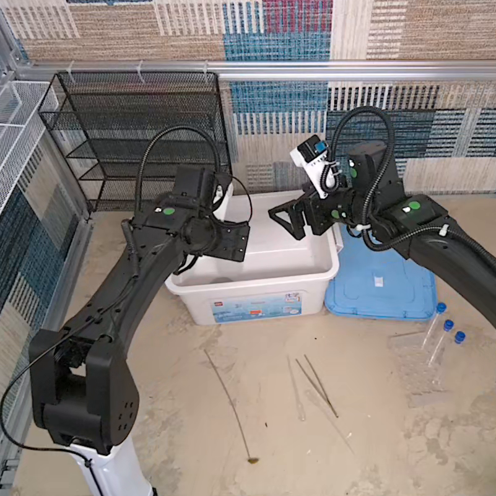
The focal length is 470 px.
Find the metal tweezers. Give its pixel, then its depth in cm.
(324, 394), 90.1 cm
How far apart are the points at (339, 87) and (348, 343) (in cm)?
55.6
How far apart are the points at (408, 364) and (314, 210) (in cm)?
39.3
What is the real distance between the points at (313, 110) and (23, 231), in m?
0.68
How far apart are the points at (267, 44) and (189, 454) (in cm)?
79.7
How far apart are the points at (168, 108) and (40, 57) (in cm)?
26.3
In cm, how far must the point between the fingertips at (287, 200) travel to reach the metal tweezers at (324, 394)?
37.9
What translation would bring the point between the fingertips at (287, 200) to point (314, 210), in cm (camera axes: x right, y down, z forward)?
4.5, 2.5, -9.7
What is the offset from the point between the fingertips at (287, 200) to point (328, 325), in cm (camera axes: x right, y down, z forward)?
8.6, 25.0, 16.6
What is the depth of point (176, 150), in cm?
115.2
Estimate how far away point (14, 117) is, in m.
0.92
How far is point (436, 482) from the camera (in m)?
0.80
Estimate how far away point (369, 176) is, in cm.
66.5
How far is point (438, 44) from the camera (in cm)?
96.4
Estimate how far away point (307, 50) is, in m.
0.97
